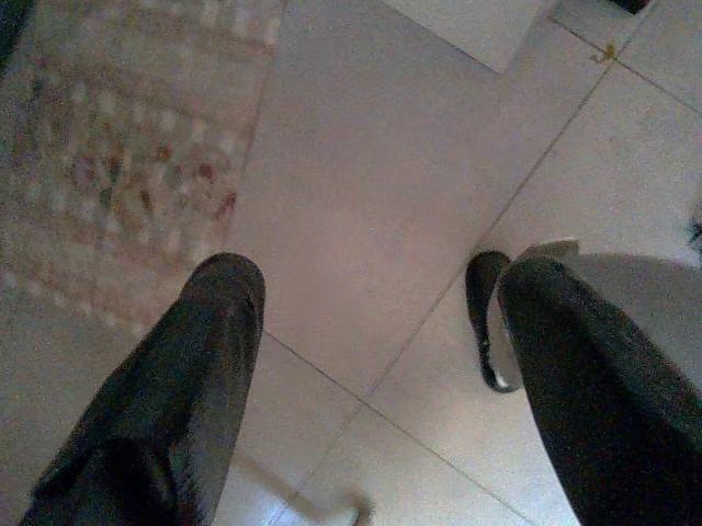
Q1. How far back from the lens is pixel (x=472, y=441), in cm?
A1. 63.3

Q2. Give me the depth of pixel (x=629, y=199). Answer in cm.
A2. 56.0

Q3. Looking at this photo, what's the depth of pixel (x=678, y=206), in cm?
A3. 55.2

